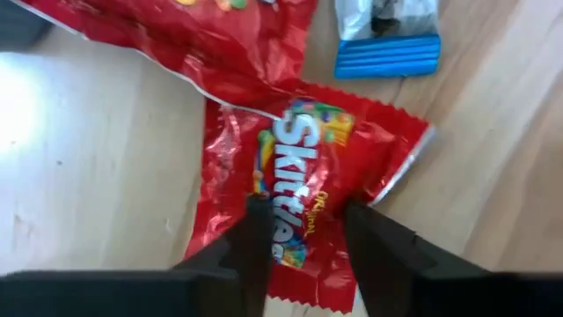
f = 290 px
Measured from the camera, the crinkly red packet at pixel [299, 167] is 3.5 inches away.
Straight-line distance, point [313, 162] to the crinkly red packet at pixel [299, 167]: 0.2 inches.
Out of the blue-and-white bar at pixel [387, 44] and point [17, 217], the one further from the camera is point [17, 217].
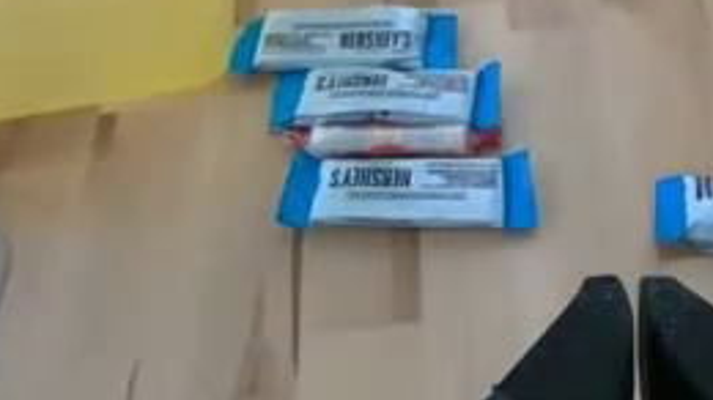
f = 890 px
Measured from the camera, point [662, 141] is 13.3 inches away.
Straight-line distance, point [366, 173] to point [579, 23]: 4.8 inches.
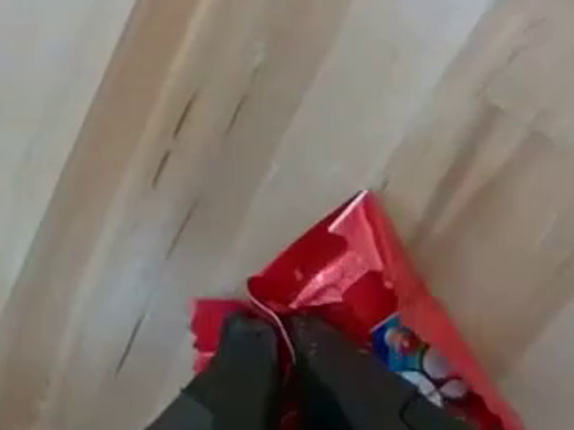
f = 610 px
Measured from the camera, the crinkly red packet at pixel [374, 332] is 4.1 inches away.
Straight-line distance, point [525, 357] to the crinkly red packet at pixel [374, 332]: 1.5 inches.
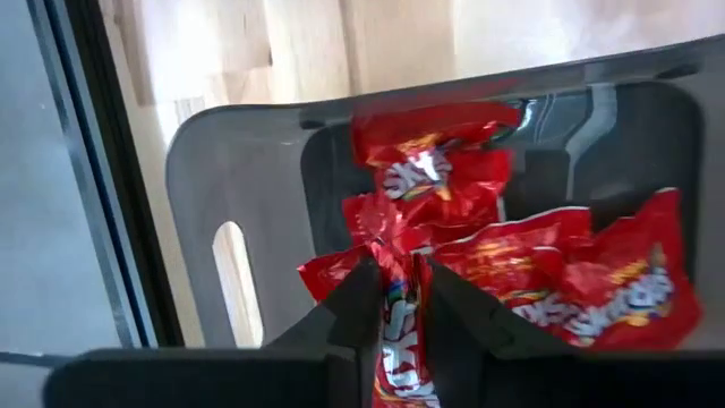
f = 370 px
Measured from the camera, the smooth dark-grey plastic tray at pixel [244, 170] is 5.6 inches away.
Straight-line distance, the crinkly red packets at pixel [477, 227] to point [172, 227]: 7.1 inches.
